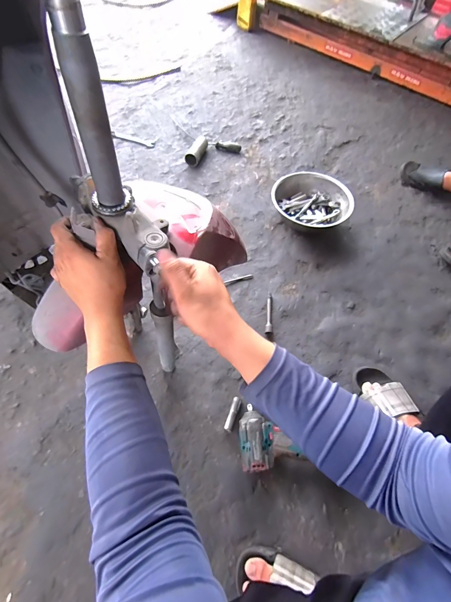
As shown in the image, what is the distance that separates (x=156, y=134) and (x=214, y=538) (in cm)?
135.7

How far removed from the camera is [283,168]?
1.109 metres

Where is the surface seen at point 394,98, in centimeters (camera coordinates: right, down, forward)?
(84.1, -100.3, 137.8)

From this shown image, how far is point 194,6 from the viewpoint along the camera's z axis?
5.877ft

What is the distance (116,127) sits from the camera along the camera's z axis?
1.172 meters

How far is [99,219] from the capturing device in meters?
0.352

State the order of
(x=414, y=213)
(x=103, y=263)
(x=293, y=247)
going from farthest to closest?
(x=414, y=213), (x=293, y=247), (x=103, y=263)

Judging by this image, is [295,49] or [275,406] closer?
[275,406]

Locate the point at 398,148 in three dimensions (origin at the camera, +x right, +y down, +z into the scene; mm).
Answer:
(753, -660, 1204)

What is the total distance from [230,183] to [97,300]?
864mm

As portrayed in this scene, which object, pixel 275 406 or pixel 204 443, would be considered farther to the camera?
pixel 204 443

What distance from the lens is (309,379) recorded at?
1.012 feet

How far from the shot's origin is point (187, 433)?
0.650 m

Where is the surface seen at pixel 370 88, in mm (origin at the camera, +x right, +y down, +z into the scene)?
(732, -1074, 1402)

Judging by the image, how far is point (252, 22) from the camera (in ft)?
5.252

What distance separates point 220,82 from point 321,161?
702 millimetres

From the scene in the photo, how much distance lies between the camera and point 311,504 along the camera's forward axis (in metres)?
0.601

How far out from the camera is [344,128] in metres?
1.245

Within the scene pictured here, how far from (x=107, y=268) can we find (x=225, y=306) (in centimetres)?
15.9

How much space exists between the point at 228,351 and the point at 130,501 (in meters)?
0.166

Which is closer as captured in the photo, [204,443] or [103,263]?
[103,263]

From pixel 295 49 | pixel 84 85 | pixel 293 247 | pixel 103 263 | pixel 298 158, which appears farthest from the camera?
pixel 295 49

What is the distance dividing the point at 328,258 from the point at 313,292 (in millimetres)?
137
